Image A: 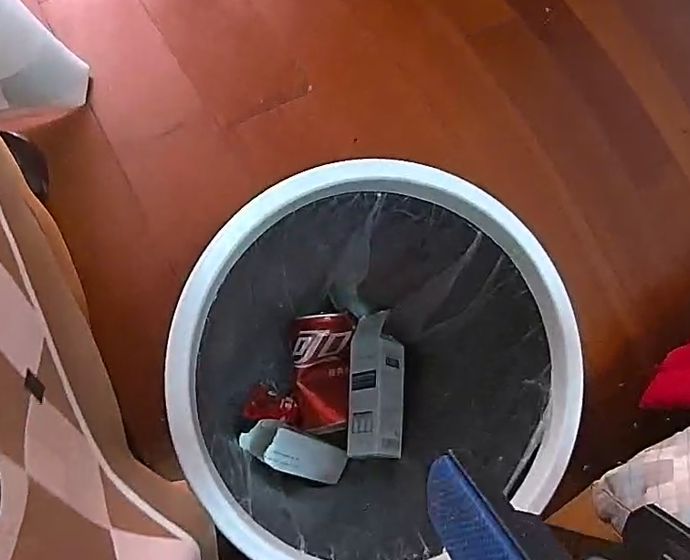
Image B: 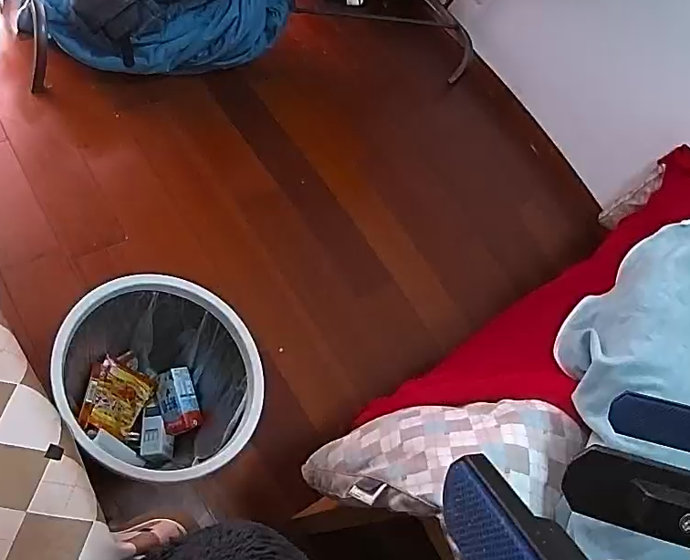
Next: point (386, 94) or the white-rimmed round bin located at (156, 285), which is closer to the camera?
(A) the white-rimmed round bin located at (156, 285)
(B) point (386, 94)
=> A
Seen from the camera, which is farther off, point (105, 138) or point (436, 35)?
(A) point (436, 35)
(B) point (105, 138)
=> A
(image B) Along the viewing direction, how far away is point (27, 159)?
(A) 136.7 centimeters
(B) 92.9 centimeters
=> B
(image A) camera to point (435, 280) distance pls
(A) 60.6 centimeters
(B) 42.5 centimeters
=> B
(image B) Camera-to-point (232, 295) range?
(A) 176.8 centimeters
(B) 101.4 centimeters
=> B
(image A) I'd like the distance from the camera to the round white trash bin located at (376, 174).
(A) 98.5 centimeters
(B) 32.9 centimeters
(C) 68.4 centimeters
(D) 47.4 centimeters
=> B
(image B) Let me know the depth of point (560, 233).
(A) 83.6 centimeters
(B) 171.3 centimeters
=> B
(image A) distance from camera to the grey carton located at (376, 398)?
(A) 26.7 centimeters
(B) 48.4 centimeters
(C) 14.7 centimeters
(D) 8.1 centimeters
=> B
